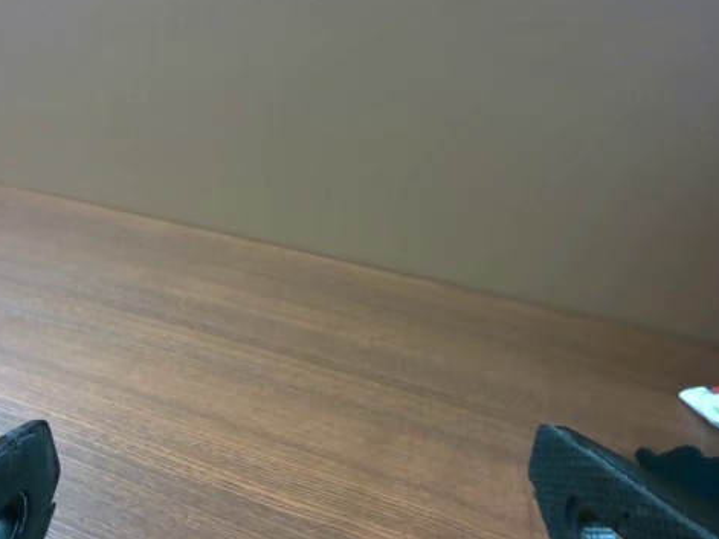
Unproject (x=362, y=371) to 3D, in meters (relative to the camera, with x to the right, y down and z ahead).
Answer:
(0.001, 0.089, 0.434)

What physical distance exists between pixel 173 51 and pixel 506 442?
547 mm

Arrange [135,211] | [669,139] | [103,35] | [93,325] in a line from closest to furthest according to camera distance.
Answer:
[93,325] < [669,139] < [103,35] < [135,211]

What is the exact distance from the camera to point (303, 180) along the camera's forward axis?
0.611 metres

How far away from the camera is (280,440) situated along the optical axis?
0.345m

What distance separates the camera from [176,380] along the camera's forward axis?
1.242 ft

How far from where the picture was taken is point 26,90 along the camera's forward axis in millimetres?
625

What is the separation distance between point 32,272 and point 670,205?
0.675 m

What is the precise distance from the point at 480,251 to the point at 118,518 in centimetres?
47.1

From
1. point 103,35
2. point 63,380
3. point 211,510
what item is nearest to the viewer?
point 211,510

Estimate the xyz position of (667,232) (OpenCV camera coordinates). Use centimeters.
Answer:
(32.8, -3.9, 56.6)

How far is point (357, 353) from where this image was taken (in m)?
0.460

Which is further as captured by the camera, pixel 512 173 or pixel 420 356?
pixel 512 173

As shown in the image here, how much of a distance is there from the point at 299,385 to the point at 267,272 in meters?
0.203

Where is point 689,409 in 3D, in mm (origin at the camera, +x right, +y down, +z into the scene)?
(290, 125, 471)

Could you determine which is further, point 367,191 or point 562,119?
point 367,191

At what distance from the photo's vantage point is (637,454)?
0.393 meters

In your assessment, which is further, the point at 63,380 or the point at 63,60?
the point at 63,60

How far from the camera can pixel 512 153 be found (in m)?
0.557

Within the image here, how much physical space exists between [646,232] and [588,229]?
5.7cm

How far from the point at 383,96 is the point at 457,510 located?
417mm

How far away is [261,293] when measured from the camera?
52.7 centimetres

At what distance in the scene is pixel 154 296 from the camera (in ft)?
1.596
